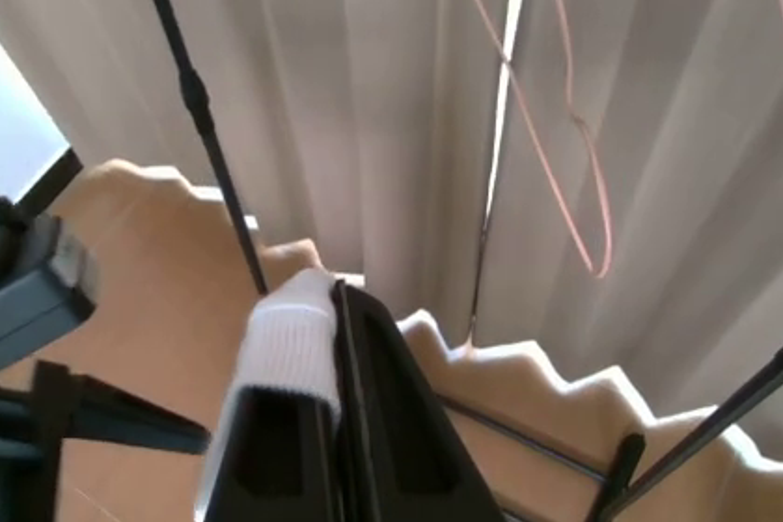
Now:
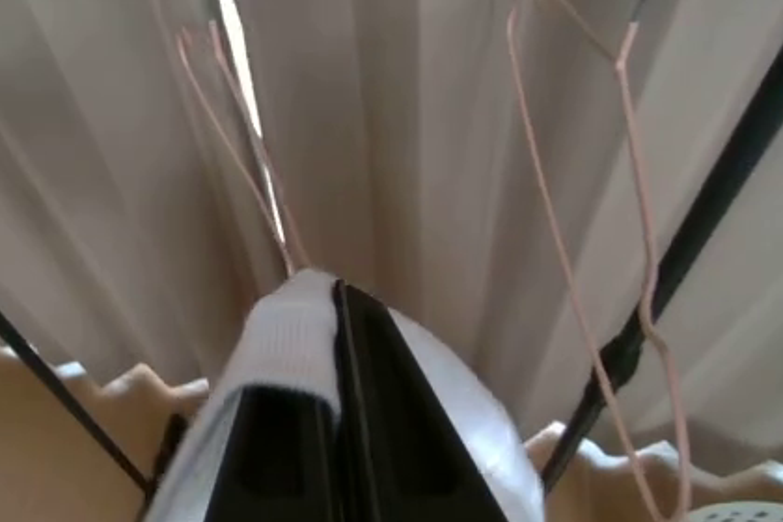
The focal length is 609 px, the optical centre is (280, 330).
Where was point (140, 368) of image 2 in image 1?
[306, 243]
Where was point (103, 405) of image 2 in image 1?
[266, 262]
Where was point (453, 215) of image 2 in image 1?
[693, 151]
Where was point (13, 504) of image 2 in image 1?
[167, 329]
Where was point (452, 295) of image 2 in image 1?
[654, 240]
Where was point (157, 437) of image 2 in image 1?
hidden
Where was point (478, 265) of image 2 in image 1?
[697, 215]
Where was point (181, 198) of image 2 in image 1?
[410, 73]
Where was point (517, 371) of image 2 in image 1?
[695, 340]
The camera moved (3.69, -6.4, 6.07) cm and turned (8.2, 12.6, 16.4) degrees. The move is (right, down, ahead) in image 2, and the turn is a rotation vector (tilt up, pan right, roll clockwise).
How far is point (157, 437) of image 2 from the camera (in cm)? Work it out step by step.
Same point in image 1: hidden, so can't triangulate
Estimated depth ≈ 151.2 cm
